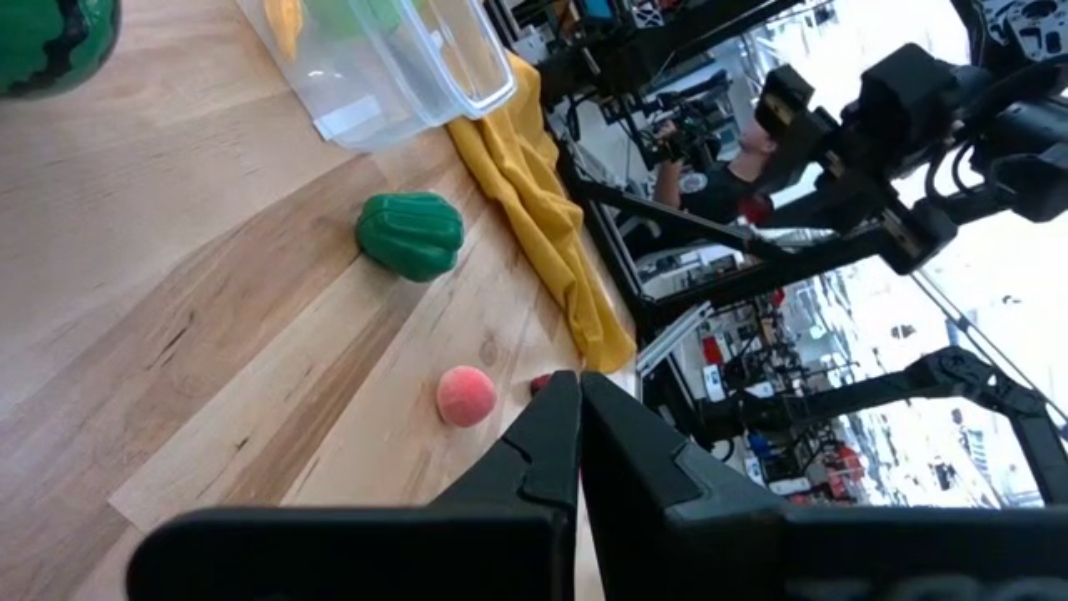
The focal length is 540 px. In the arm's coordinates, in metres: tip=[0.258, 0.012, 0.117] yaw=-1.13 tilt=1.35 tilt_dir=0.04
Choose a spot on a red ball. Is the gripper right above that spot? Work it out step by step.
Red ball: at (464, 389)
Spot straight below the gripper: (165, 532)
Gap right in the image: about 0.110 m
Gap up in the image: about 0.114 m
Image right, in the arm's axes = (cos(yaw), sin(yaw)) = (cos(-1.13), sin(-1.13)) = (0.427, -0.904)
Image up, in the arm's axes = (-sin(yaw), cos(yaw)) = (0.904, 0.427)
Move = gap right * image right + gap up * image up = 0.110 * (0.427, -0.904) + 0.114 * (0.904, 0.427) = (0.150, -0.051) m
New position = tip + move = (0.258, 0.012) + (0.150, -0.051) = (0.408, -0.039) m
Distance to move = sqrt(0.150^2 + (-0.051)^2) = 0.158 m
Lined up (within 0.02 m)? 0.158 >= 0.02, so no
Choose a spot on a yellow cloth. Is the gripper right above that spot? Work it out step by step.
Yellow cloth: at (506, 147)
Spot straight below the gripper: (165, 532)
Gap right in the image: about 0.124 m
Gap up in the image: about 0.394 m
Image right, in the arm's axes = (cos(yaw), sin(yaw)) = (cos(-1.13), sin(-1.13)) = (0.427, -0.904)
Image up, in the arm's axes = (-sin(yaw), cos(yaw)) = (0.904, 0.427)
Move = gap right * image right + gap up * image up = 0.124 * (0.427, -0.904) + 0.394 * (0.904, 0.427) = (0.409, 0.056) m
New position = tip + move = (0.258, 0.012) + (0.409, 0.056) = (0.667, 0.068) m
Distance to move = sqrt(0.409^2 + 0.056^2) = 0.413 m
Lined up (within 0.02 m)? 0.413 >= 0.02, so no
